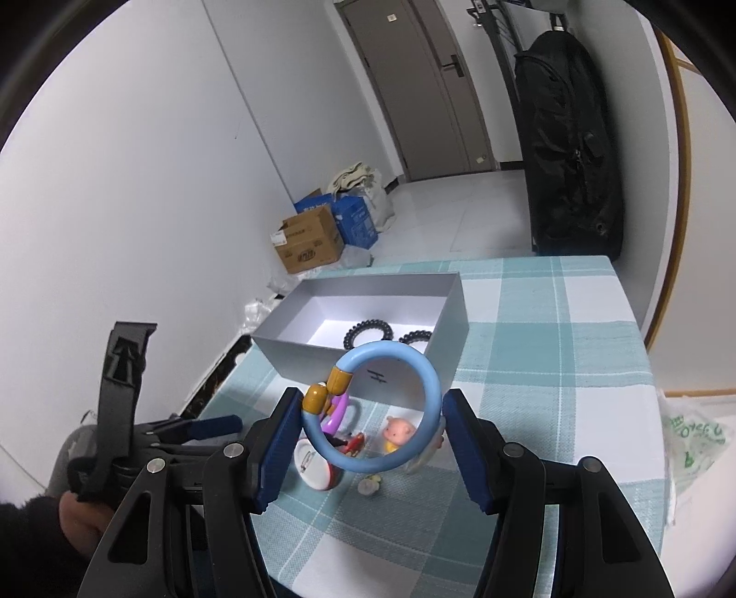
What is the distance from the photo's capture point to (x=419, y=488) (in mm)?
160

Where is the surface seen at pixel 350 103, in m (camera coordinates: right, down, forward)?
(-0.192, -1.678, 1.729)

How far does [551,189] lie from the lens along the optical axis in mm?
356

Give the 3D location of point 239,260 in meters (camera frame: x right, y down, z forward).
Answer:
(-0.587, -0.258, 1.116)

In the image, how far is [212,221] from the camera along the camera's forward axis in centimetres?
97.6

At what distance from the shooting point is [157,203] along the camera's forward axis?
2.463 ft

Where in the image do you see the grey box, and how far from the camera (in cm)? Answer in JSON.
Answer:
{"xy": [442, 318], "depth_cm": 18.9}

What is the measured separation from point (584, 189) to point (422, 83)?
223.4 centimetres

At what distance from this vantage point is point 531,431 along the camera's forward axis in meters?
0.160

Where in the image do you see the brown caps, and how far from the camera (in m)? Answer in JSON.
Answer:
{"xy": [321, 391], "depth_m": 0.110}

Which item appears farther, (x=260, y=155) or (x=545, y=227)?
(x=260, y=155)

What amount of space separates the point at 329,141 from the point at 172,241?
122.8 cm

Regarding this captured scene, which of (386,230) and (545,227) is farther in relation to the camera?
(386,230)

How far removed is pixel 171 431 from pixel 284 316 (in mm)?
169

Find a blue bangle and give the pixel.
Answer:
(389, 407)

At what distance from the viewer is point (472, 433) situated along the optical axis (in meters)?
0.079

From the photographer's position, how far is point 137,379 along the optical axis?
0.392ft

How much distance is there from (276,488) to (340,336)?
0.248 metres

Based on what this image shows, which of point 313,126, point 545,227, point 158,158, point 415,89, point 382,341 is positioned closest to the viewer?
point 382,341

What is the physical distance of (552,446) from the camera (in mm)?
145
